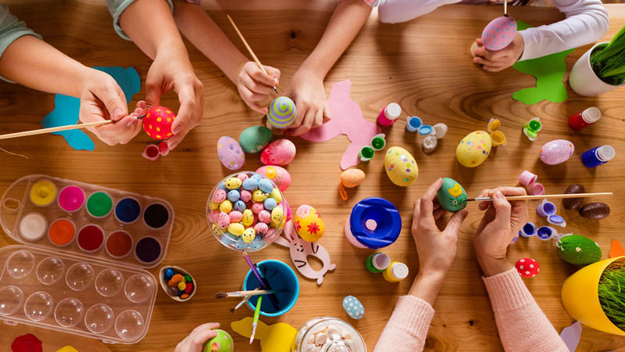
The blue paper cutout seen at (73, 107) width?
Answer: 8.4 cm
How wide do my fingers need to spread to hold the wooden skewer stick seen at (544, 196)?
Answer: 0.4 cm
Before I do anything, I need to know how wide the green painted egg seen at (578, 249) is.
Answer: 4.0 cm
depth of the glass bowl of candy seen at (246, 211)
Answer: 50.5 cm
